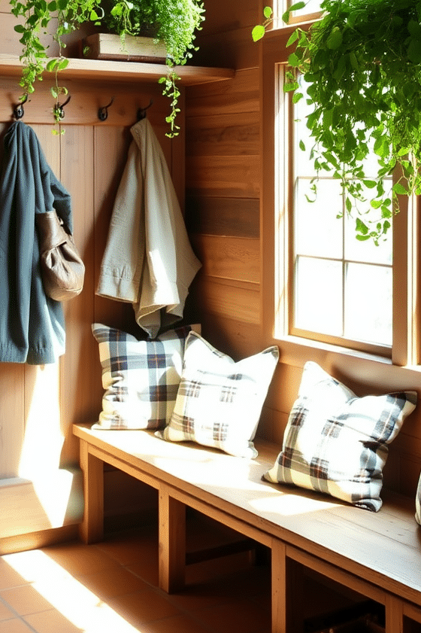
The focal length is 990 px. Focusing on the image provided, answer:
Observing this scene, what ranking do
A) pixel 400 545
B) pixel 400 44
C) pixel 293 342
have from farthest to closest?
1. pixel 293 342
2. pixel 400 545
3. pixel 400 44

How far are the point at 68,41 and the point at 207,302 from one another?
1249 mm

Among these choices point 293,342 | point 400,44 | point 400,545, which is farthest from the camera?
point 293,342

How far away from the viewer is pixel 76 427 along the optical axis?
416cm

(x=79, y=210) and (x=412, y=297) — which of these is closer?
(x=412, y=297)

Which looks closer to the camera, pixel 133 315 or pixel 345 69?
pixel 345 69

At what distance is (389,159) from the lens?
2.51 metres

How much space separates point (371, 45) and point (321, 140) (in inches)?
11.8

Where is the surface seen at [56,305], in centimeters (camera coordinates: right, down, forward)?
(-62, -5, 402)

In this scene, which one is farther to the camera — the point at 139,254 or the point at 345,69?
the point at 139,254

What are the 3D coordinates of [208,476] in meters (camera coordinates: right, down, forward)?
(-0.01, 0.55, 3.45)

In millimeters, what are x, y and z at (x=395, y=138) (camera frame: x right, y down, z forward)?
(464, -447, 2440)

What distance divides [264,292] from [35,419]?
3.59ft

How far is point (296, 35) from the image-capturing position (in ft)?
8.26

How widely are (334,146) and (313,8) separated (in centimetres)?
126

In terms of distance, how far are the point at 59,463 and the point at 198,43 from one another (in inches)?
73.6

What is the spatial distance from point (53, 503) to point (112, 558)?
0.34m

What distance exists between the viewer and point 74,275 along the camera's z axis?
3901mm

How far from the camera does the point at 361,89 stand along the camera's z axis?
2387mm

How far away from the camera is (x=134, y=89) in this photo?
4168 millimetres

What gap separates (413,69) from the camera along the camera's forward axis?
226cm

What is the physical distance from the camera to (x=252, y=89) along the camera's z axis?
151 inches

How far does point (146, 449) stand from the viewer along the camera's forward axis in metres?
3.78
